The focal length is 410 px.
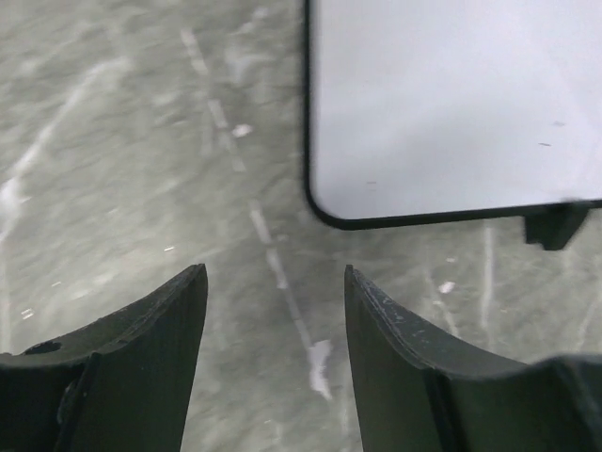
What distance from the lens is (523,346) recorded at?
0.236 m

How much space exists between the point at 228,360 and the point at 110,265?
0.078 meters

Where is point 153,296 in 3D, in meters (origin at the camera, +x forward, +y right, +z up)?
(0.109, -0.040, -0.019)

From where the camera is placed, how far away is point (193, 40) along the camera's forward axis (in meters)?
0.215

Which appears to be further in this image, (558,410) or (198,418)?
(198,418)

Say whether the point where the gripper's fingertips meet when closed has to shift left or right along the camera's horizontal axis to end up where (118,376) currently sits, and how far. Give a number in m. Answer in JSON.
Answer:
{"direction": "left", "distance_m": 0.023}

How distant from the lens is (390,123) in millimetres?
175

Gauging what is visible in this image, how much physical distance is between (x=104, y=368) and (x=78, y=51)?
0.653 ft

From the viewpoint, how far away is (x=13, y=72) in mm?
201

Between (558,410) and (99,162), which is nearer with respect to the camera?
(558,410)

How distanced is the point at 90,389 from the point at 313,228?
16.6 cm

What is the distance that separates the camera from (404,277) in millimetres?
227

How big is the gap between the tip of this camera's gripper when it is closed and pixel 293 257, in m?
0.070

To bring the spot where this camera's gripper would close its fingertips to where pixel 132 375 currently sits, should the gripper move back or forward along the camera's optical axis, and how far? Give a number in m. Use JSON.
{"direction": "back", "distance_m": 0.072}

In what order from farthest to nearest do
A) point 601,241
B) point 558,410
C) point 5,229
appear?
point 601,241 → point 5,229 → point 558,410

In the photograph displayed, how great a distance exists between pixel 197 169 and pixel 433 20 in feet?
0.425

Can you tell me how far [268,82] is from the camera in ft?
0.723

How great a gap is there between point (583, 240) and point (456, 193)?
108mm

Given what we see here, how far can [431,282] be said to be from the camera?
22.9 centimetres

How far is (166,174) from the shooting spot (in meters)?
0.210

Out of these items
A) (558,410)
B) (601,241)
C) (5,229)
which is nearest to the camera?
(558,410)

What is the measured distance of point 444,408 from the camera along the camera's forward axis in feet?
0.170

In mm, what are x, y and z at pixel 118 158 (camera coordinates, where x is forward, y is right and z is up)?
(207, -95, 35)

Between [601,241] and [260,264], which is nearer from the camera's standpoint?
[260,264]

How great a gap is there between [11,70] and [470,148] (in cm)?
22.9

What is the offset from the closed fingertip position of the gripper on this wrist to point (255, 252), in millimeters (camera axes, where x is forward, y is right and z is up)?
(67, -15, 4)

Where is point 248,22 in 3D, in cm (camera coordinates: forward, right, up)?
(22.0, -2.8, 11.1)
